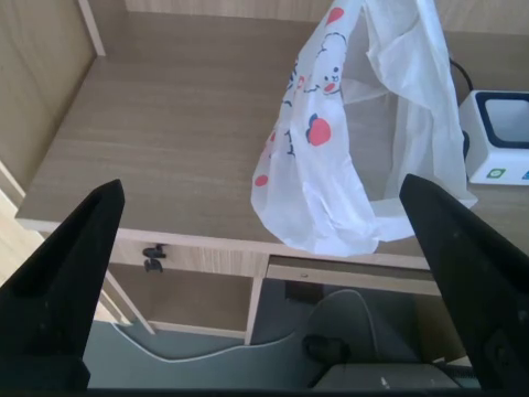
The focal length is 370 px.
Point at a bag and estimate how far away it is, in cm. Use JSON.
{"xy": [365, 131], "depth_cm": 53.5}
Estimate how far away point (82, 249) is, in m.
0.096
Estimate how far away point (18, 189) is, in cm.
51.2
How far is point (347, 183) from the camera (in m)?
0.337
